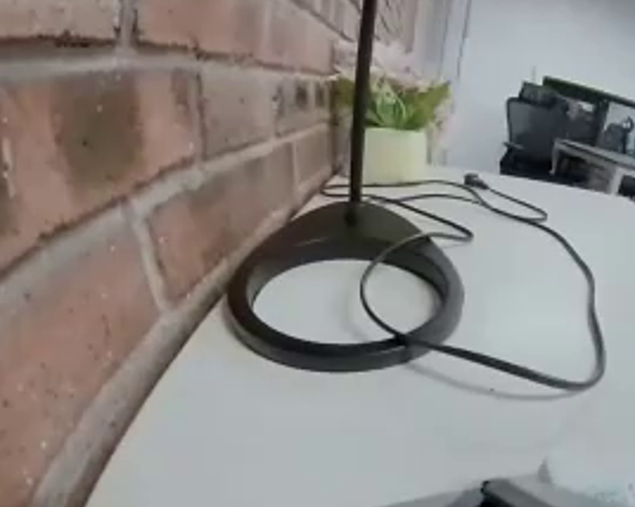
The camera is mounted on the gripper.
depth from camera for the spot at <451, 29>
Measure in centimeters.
About 303.5cm
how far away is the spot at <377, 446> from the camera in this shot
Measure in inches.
About 5.0in
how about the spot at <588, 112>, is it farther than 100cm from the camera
Yes
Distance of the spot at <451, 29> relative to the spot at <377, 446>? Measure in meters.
About 3.814m
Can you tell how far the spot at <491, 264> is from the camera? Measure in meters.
About 0.270m
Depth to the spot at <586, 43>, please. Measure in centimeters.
About 262.3cm
